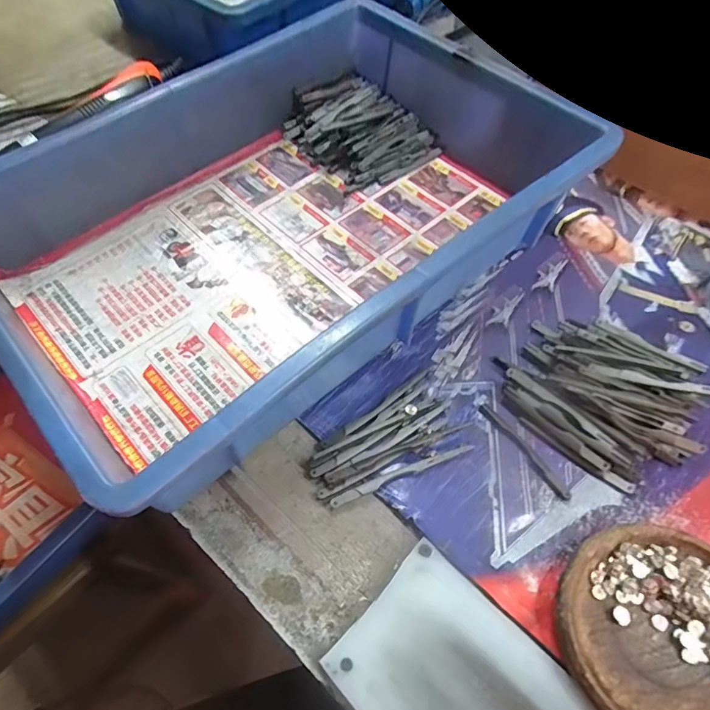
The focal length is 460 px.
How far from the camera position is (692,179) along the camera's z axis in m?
0.448

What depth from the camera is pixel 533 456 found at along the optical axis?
310 millimetres

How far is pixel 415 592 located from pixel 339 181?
1.203 feet

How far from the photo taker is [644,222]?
44.3 centimetres

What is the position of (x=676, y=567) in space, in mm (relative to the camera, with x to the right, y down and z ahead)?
(178, 121, 257)

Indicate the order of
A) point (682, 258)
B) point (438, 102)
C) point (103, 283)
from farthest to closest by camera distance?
1. point (438, 102)
2. point (682, 258)
3. point (103, 283)

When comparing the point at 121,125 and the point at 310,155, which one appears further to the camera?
the point at 310,155

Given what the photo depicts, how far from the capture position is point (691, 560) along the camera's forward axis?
0.264 m

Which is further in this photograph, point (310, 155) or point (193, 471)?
point (310, 155)

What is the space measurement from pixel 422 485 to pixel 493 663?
0.105 metres

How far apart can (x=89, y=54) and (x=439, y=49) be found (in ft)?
1.436

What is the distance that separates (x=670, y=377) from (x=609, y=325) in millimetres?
64

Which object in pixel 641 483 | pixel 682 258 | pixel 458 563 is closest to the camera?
pixel 458 563

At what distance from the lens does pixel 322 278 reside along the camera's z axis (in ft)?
1.258

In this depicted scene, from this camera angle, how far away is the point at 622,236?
43.2 centimetres

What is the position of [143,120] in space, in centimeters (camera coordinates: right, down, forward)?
(-18.3, -19.7, 40.8)

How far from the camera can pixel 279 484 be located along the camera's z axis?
287 mm

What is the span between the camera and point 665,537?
0.878 feet

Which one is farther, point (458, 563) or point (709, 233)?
point (709, 233)

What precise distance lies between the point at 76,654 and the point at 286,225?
714 mm

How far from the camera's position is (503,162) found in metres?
0.448

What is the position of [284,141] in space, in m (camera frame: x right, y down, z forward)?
(-0.073, -0.206, 0.481)

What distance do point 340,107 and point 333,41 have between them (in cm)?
7.0
